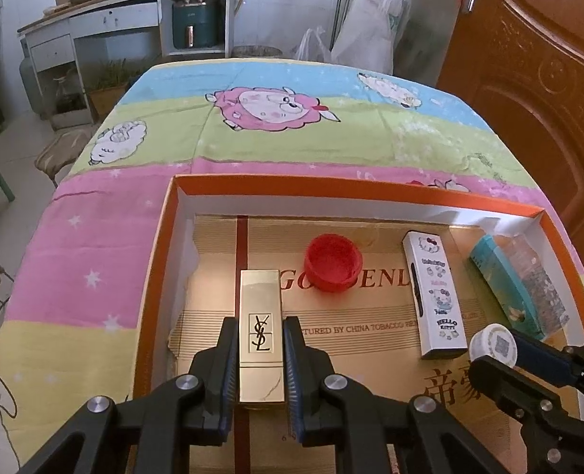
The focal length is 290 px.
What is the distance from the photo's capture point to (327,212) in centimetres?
17.6

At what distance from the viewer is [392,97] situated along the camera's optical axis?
347 millimetres

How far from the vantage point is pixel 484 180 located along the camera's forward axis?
260 millimetres

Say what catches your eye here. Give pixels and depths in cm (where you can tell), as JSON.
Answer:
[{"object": "gold YSL lipstick", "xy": [261, 293], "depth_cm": 12.3}, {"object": "cap", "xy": [492, 342], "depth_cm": 12.1}, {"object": "wooden door", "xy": [551, 84]}, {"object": "orange-rimmed box", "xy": [361, 189], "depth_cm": 16.7}]

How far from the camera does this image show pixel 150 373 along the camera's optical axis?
9.6cm

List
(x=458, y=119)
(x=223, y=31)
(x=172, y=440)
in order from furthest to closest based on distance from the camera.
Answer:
1. (x=223, y=31)
2. (x=458, y=119)
3. (x=172, y=440)

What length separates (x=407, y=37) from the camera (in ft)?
3.748

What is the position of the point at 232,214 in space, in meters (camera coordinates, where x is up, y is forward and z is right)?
(0.013, 0.170, -0.035)

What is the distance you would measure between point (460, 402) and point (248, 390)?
111mm

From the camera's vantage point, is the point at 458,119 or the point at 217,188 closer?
the point at 217,188

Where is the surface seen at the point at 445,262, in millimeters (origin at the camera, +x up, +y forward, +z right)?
(-14, 158, 93)

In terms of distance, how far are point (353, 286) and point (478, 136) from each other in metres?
0.341

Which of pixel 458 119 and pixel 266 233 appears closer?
pixel 266 233

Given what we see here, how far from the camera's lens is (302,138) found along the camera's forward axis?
0.804ft

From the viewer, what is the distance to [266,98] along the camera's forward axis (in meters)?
0.290

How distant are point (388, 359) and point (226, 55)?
5.013ft

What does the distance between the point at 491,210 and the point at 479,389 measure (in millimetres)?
136

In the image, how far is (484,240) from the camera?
16.6 cm
